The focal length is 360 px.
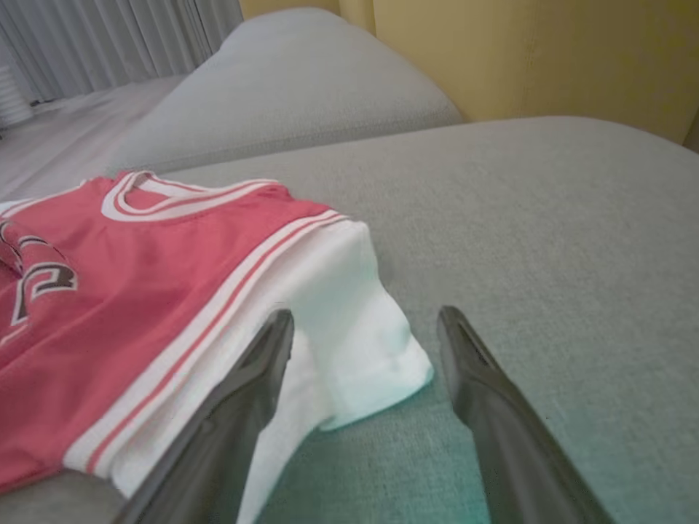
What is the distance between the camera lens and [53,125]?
2.389 metres

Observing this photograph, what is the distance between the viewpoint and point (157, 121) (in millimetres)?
586

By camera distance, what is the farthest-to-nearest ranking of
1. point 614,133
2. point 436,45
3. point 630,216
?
1. point 436,45
2. point 614,133
3. point 630,216

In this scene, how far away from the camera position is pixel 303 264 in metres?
0.166

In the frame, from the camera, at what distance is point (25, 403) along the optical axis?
0.127 metres

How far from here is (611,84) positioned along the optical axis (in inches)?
18.01

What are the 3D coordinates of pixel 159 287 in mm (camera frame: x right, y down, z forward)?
(-90, 12, 171)

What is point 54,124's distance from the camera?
2.417 meters

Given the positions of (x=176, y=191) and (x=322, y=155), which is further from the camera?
(x=322, y=155)

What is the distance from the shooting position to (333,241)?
17.2cm

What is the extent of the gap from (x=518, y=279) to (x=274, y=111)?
0.476 m

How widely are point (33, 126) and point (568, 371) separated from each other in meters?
3.361

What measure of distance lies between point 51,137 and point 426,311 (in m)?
2.769

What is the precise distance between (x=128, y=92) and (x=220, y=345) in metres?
3.482

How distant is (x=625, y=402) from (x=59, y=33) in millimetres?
4188

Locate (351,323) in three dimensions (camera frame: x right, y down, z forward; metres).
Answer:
(0.001, 0.027, 0.152)

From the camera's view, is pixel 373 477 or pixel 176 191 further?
pixel 176 191

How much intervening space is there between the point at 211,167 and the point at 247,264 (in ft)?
0.670

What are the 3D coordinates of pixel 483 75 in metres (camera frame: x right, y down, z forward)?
(0.195, -0.271, 0.535)

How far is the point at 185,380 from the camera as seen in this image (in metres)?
0.132

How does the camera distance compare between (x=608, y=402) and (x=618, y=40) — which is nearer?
(x=608, y=402)

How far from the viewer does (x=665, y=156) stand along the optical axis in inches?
10.43

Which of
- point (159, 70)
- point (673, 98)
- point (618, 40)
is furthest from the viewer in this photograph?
point (159, 70)
